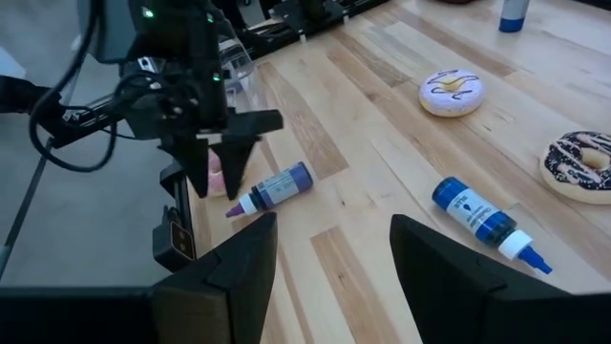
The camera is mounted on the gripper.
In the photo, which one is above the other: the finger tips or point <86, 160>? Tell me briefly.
In the photo, point <86, 160> is above the finger tips.
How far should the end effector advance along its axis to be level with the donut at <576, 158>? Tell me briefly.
Roughly 0.205 m ahead of the tips.
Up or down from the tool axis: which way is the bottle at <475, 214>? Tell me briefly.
Move the gripper down.
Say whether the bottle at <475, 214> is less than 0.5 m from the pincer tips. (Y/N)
Y.
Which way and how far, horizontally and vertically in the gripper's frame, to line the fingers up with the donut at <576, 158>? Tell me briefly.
Move 0.267 m to the right and 0.039 m down.
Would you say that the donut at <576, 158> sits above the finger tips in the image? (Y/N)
Y.
